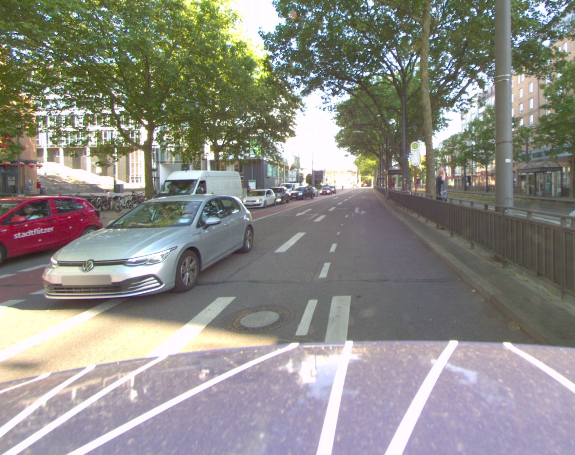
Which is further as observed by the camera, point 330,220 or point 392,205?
point 392,205

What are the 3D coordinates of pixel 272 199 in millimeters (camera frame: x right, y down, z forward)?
(-1075, -2299, 26006)

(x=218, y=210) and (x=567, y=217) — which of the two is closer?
(x=218, y=210)

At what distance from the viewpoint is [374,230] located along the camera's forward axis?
1072 cm

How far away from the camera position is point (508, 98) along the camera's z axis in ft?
13.8

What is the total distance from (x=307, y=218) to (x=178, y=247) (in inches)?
446

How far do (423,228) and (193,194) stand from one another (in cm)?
1012

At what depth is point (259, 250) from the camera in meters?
8.70

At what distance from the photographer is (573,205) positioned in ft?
54.4

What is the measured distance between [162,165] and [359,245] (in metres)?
70.3

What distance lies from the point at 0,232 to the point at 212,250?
202 inches

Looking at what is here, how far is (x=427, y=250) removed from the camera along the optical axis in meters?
6.88

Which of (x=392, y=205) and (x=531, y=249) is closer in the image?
(x=531, y=249)

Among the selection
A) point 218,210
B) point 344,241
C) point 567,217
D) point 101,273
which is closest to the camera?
point 101,273

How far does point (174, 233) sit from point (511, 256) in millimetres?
5533

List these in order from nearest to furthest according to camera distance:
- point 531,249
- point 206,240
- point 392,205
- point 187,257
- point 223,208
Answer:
1. point 531,249
2. point 187,257
3. point 206,240
4. point 223,208
5. point 392,205

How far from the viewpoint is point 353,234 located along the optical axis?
10.1 metres

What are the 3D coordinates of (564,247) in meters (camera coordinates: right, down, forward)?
(2.97, 0.24, 2.86)

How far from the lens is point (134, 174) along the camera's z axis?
233 feet

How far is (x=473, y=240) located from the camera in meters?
5.53

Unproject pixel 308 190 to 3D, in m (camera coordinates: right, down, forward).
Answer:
(2.62, -4.31, 36.45)

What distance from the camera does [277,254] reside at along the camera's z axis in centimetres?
796

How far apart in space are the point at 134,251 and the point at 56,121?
25742mm
